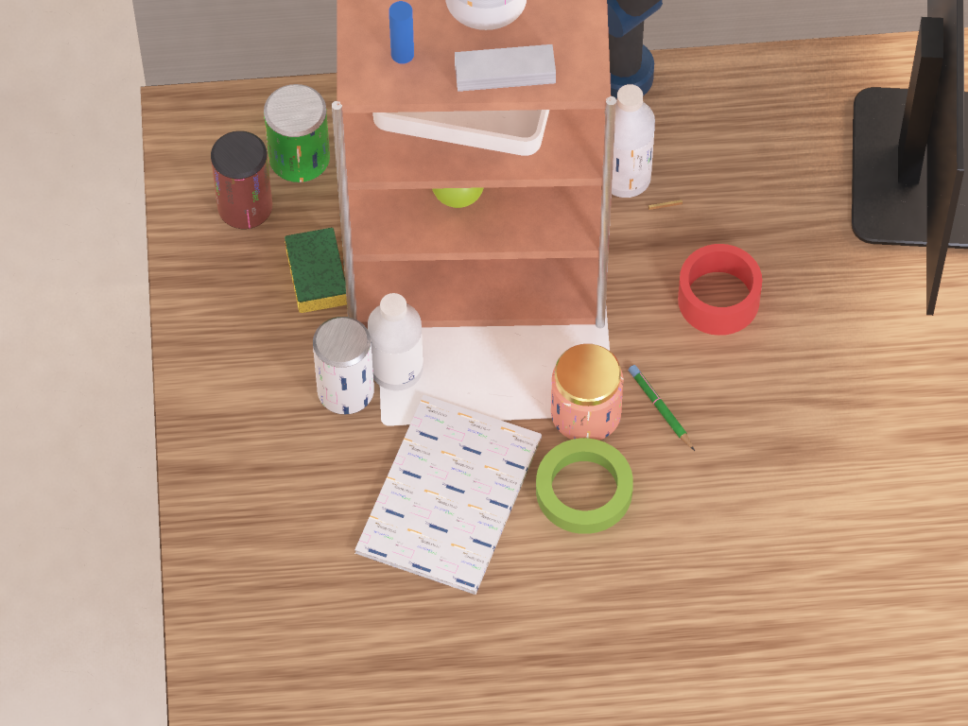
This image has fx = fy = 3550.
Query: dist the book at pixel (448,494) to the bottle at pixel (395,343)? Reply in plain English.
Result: distance from the book at pixel (448,494) to the bottle at pixel (395,343) is roughly 0.18 meters
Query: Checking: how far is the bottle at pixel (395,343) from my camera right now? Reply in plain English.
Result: The distance from the camera to the bottle at pixel (395,343) is 4.04 meters.
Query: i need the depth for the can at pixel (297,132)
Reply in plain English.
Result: In this image, the depth of the can at pixel (297,132) is roughly 4.17 meters.
